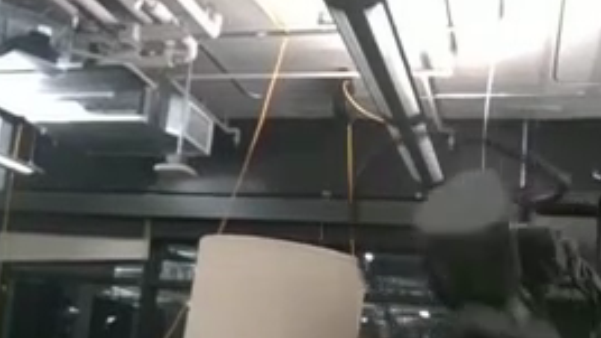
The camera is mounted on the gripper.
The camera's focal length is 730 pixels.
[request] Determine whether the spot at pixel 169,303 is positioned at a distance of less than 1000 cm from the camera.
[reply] Yes
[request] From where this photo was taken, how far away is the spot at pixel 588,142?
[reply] 452 cm
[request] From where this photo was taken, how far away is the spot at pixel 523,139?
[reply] 468 cm
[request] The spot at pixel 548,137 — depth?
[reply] 462 cm
